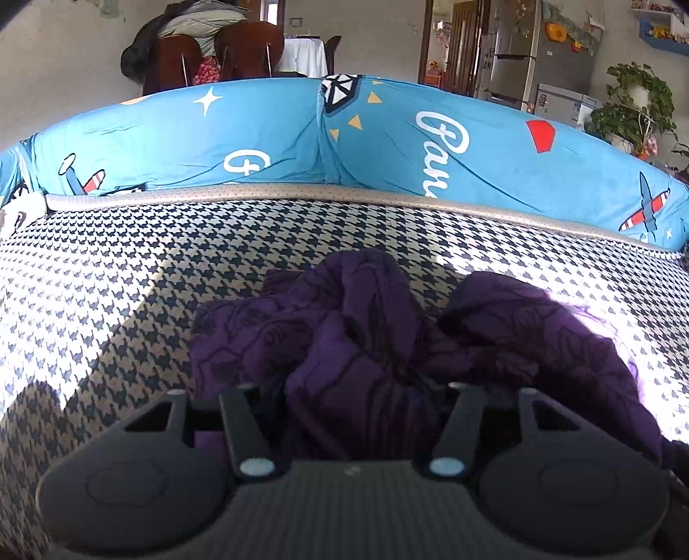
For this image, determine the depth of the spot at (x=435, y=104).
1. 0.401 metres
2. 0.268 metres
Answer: 1.
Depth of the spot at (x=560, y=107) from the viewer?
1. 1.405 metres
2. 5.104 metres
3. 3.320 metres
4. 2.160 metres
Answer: 1.
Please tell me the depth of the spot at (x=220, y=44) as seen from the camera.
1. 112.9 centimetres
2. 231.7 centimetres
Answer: 1.
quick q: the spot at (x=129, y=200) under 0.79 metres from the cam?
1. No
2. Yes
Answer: 2.
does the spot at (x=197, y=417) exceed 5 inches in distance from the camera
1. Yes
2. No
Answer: 2.
